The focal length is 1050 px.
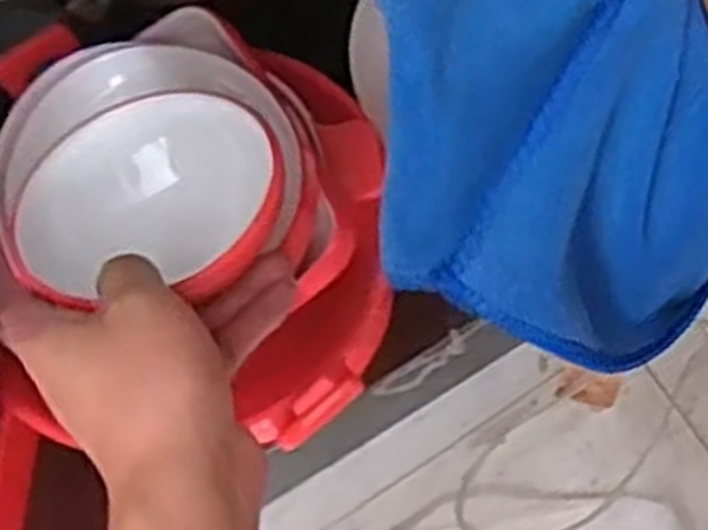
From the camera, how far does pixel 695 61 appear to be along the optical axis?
282 millimetres

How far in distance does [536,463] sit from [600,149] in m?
0.47

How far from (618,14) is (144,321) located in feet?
0.71

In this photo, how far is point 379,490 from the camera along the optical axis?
0.75 m

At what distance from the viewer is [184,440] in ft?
1.24

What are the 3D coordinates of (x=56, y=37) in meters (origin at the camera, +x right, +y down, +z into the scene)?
(-0.171, -0.137, 0.667)

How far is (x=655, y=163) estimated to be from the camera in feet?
0.94

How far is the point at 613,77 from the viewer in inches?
10.69

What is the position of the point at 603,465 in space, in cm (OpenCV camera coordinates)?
(17.2, 13.8, 70.9)

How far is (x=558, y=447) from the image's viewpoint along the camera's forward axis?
71.6 cm

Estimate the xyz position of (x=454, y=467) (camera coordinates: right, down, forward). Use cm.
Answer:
(7.2, 13.9, 73.3)

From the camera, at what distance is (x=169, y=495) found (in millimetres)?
369

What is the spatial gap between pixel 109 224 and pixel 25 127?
12.6 cm

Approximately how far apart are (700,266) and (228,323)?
0.23m

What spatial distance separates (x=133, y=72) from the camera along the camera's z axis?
0.60 m

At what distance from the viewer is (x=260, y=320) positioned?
48.0cm

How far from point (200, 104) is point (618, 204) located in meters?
0.26
